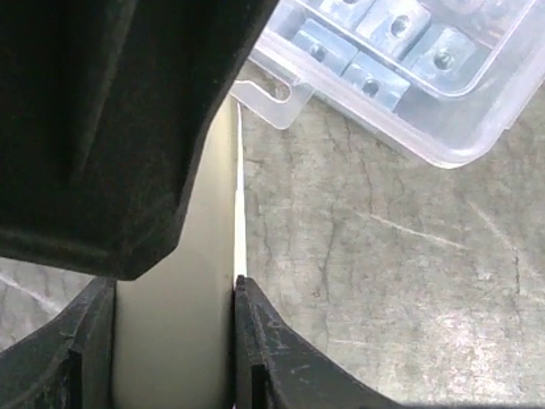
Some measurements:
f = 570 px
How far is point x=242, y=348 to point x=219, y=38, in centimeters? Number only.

5.5

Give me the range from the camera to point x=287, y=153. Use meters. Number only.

0.191

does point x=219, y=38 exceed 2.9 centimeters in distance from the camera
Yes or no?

yes

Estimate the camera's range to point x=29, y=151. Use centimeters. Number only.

4.9

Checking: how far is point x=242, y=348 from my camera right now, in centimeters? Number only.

9.8

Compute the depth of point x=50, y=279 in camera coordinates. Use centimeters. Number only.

18.9

